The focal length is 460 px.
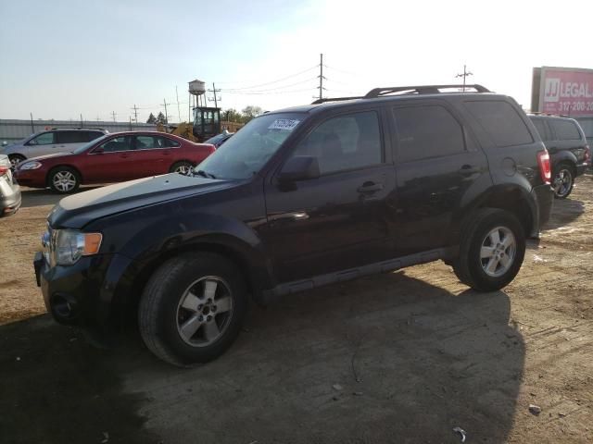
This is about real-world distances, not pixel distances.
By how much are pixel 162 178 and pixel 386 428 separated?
278 cm

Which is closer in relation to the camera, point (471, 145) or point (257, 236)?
point (257, 236)

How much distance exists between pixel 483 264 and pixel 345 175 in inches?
70.4

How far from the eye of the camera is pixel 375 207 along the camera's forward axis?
3.74m

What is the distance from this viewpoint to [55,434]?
8.44 ft

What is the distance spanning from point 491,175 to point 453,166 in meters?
0.45

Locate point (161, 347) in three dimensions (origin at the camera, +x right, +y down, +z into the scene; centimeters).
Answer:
(-91, 84, 306)

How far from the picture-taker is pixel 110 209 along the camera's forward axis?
10.2 ft

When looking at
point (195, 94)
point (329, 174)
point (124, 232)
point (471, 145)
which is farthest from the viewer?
point (195, 94)

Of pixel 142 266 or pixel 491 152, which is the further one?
pixel 491 152

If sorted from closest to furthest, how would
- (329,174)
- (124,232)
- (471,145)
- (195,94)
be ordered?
(124,232), (329,174), (471,145), (195,94)

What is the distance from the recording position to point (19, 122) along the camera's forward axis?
115 ft

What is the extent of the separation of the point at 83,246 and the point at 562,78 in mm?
26385

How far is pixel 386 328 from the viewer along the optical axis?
3.77 metres

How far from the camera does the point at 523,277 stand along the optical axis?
16.4 ft

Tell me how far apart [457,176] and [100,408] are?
11.0ft

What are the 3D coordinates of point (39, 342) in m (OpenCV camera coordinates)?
(-2.06, 0.97, 3.65)

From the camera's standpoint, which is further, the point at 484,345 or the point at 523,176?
the point at 523,176

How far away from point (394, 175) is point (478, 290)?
1553mm

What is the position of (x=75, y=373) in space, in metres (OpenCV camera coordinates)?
(-1.56, 1.07, 3.22)

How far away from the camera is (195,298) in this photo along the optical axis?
3164 mm

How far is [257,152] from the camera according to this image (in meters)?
3.76

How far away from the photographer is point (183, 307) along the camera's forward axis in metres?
3.13
